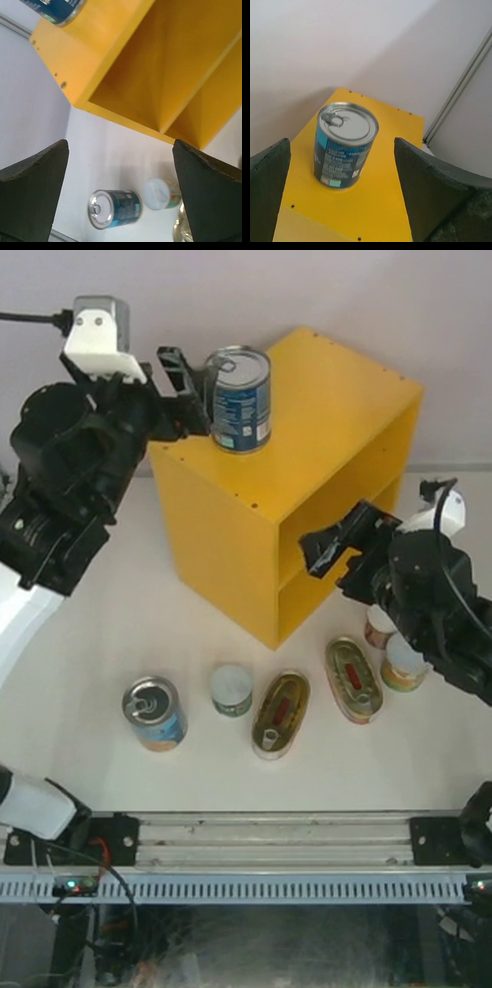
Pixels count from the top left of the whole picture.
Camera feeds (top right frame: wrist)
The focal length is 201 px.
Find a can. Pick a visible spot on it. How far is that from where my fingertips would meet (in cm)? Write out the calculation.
Where the fingertips would meet: at (341, 143), depth ≈ 14.9 cm
Can: at (344, 144), depth ≈ 25.0 cm
Forward = object depth - fingertip depth = 25.0 - 14.9 = 10.1 cm
Right of the fingertips ≈ 0.2 cm
Down from the fingertips ≈ 1.3 cm
Distance = √(forward² + right² + down²) = √(10.1² + 0.2² + 1.3²) = 10.2 cm
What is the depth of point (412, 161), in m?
0.111
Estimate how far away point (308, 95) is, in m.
0.586
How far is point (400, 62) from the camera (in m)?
0.624
